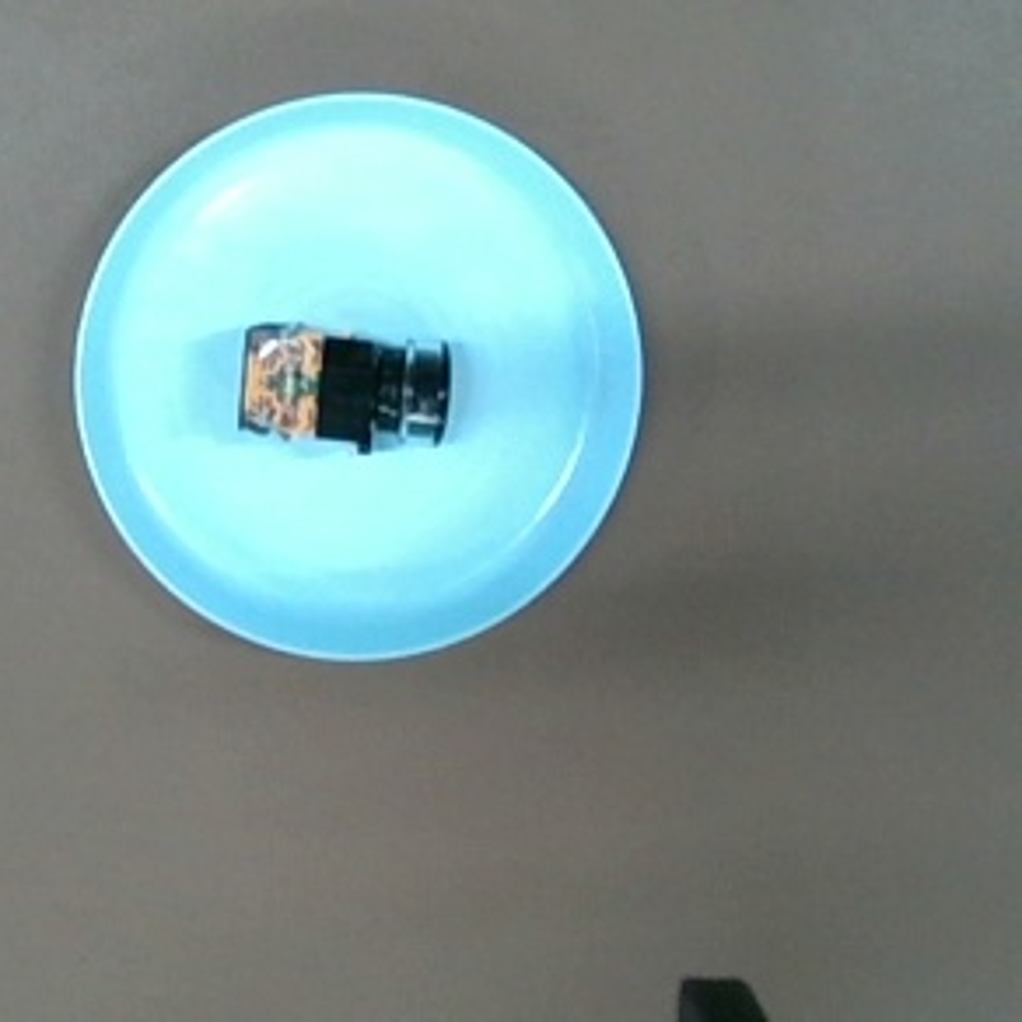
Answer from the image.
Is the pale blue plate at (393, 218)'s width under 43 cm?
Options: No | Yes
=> Yes
